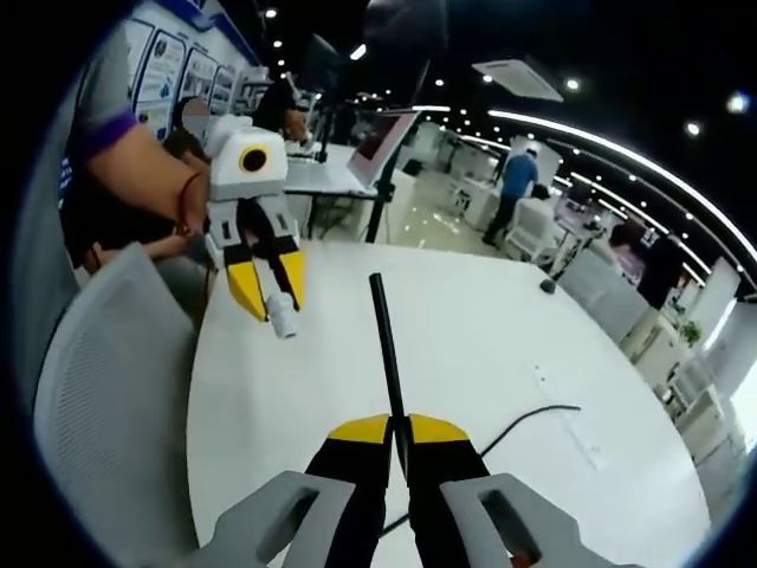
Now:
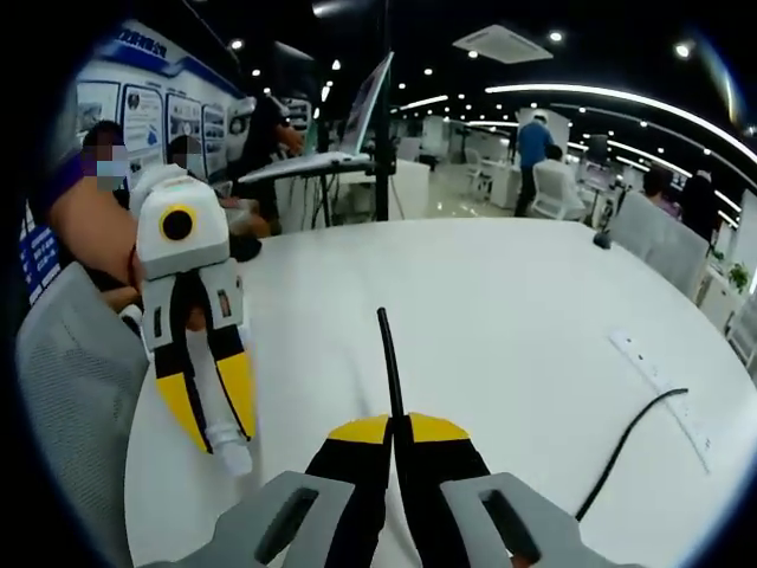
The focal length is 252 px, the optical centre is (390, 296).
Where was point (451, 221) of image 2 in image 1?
[431, 252]
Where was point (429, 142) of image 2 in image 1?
[420, 147]
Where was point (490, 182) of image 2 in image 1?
[468, 201]
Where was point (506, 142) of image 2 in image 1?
[494, 163]
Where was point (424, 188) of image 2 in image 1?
[406, 201]
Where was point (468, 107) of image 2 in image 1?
[467, 122]
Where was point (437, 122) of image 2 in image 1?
[432, 129]
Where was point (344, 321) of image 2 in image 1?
[357, 325]
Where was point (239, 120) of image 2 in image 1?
[249, 88]
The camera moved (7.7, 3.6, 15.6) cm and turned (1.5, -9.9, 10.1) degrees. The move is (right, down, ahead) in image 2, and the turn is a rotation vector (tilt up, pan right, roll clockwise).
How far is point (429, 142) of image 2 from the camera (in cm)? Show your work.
Match in image 1: (420, 147)
Lens distortion: too large to triangulate
Estimated depth ≈ 486.9 cm
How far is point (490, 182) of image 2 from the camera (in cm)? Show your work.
Match in image 1: (468, 201)
Lens distortion: too large to triangulate
Estimated depth ≈ 365.6 cm
